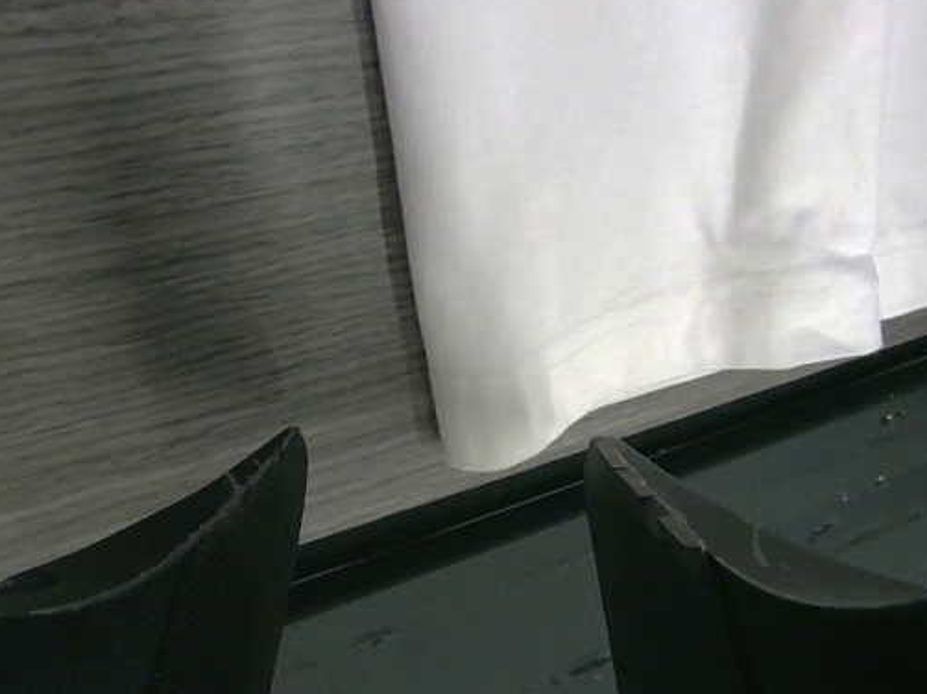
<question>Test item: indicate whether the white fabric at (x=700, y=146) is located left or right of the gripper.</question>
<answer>right</answer>
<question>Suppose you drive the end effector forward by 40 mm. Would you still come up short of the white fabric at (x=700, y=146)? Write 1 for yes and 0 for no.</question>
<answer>1</answer>
